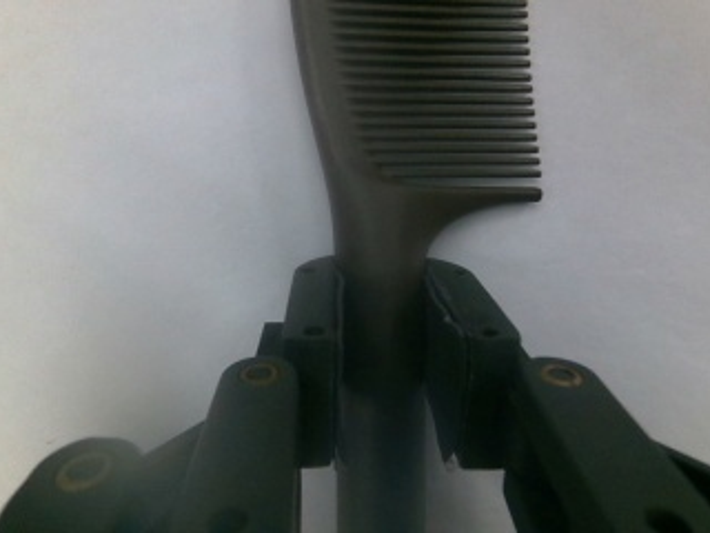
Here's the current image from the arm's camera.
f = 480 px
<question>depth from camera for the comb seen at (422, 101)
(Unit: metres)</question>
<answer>0.085 m from the camera.</answer>
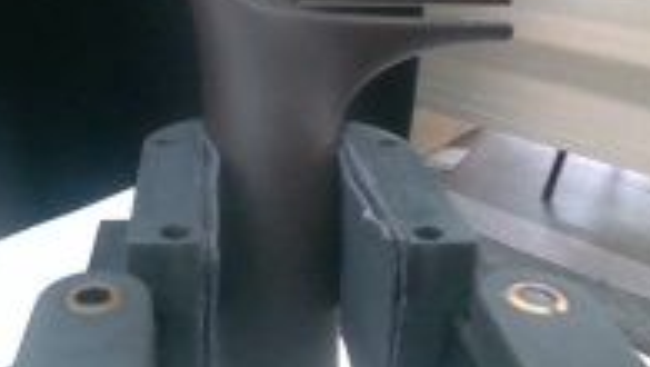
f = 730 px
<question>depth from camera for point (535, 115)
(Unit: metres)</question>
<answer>1.587 m from the camera.</answer>
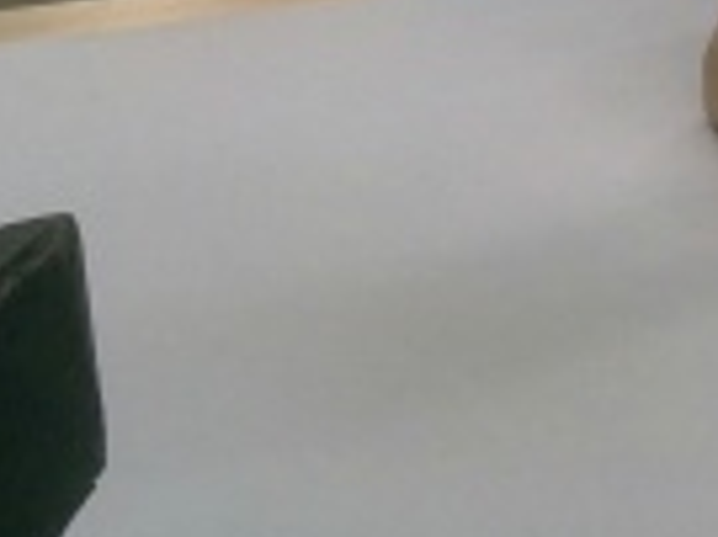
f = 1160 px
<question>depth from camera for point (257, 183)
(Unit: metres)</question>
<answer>0.330 m from the camera.</answer>
